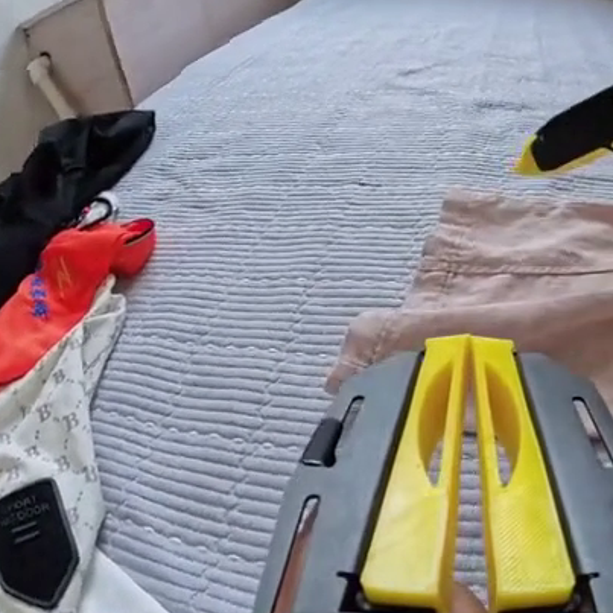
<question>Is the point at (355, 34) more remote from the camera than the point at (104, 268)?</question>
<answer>yes</answer>
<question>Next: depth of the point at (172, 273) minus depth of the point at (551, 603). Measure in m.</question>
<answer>0.359 m</answer>
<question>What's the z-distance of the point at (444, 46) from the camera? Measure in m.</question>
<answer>0.747 m</answer>
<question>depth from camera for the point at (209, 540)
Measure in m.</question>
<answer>0.225 m</answer>
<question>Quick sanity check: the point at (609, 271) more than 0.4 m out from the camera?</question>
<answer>no</answer>
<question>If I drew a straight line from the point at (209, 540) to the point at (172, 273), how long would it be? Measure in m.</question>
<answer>0.249 m</answer>
